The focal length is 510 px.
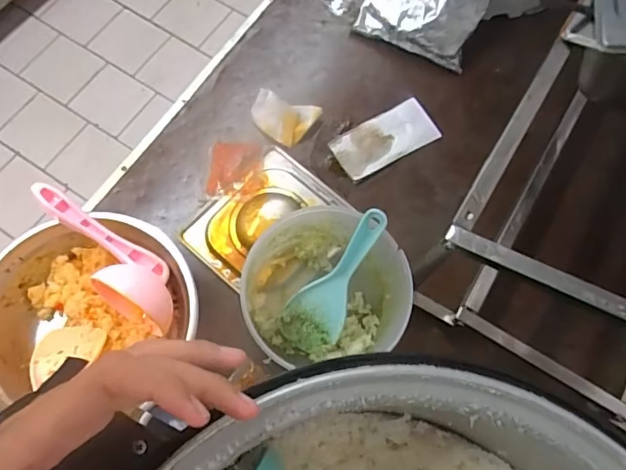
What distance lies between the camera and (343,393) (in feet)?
0.905

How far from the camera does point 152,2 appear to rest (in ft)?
5.336

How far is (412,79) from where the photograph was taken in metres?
0.717

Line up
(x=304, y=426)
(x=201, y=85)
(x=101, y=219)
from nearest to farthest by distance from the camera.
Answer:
(x=304, y=426), (x=101, y=219), (x=201, y=85)

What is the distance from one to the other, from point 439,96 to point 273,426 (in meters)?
0.564

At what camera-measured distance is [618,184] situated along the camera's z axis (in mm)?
670

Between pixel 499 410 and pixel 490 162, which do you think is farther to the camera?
pixel 490 162

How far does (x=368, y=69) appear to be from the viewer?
73.2 cm

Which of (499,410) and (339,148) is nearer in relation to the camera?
(499,410)

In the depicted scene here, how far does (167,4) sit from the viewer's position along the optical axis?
1620 millimetres

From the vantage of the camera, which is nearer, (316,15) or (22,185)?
(316,15)

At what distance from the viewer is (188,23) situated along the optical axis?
161.8cm

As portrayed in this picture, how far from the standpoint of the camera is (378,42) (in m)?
0.733

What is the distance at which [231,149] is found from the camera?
678 mm

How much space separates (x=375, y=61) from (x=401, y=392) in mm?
569

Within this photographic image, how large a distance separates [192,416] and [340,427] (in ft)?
0.733

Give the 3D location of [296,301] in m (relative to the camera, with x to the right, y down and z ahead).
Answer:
(-0.018, 0.075, 0.566)

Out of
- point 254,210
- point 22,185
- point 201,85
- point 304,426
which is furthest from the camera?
point 22,185

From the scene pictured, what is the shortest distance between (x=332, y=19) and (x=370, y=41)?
0.220ft

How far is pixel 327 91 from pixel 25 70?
1225 mm

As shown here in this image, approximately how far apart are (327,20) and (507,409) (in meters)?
0.631

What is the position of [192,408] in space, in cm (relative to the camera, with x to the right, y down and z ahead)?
(-5.2, 7.5, 22.1)

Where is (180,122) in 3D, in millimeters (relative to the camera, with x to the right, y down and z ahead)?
(-182, -155, 699)
